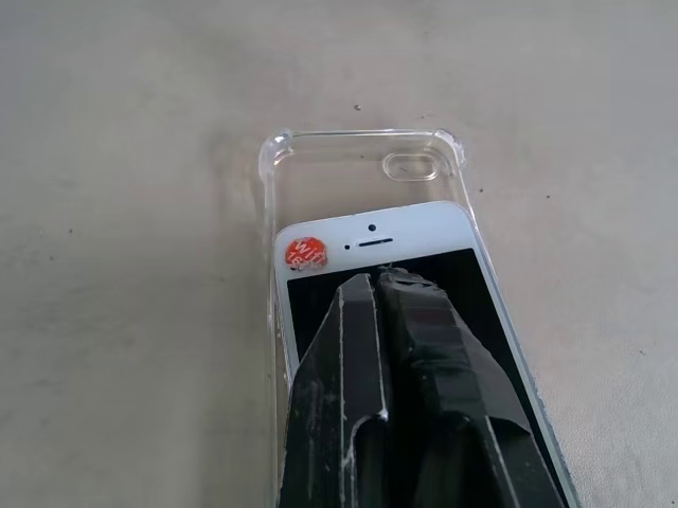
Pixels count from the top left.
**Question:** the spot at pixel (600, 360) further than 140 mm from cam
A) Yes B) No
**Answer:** B)

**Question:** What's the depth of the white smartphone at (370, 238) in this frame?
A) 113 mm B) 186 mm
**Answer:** A)

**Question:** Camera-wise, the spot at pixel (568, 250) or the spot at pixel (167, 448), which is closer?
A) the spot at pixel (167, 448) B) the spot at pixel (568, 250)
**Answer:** A)

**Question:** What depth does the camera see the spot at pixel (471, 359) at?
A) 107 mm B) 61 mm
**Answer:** B)

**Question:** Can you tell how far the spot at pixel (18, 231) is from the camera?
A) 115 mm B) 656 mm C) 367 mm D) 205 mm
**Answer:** A)

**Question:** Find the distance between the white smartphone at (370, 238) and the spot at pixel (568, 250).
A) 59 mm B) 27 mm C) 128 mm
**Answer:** A)

